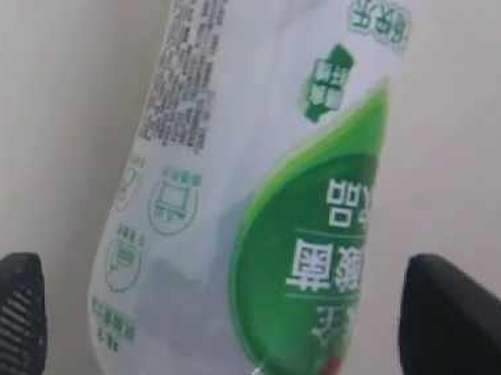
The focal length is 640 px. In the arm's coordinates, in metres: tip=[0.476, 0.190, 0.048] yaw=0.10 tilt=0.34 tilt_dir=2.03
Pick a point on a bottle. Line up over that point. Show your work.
Bottle: at (262, 161)
Where the gripper would land: (231, 292)
Offset right in the image ≈ 0.006 m
Offset up in the image ≈ 0.026 m
Image right, in the arm's axes = (cos(yaw), sin(yaw)) = (cos(0.10), sin(0.10)) = (0.995, 0.100)
Image up, in the arm's axes = (-sin(yaw), cos(yaw)) = (-0.100, 0.995)
Move = offset right × image right + offset up × image up = 0.006 × (0.995, 0.100) + 0.026 × (-0.100, 0.995) = (0.003, 0.026) m
Target = tip + move = (0.476, 0.190) + (0.003, 0.026) = (0.479, 0.216) m
Length of the move = √(0.003² + 0.026²) = 0.026 m
Lined up already (within 0.02 m)? 0.026 ≥ 0.02, so no
